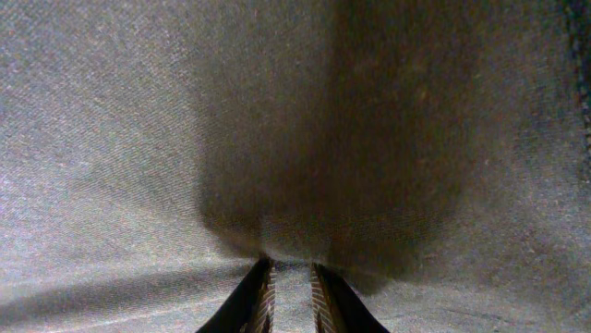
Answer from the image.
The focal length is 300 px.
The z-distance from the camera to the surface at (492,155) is 6.3 cm.
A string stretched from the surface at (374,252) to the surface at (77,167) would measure 9.0 cm.
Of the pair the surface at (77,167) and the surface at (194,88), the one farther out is the surface at (77,167).
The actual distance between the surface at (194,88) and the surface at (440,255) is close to 7.6 cm.
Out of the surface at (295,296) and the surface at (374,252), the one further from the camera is the surface at (295,296).
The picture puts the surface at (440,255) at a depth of 8.0 cm.
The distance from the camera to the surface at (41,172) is 9.1 cm.
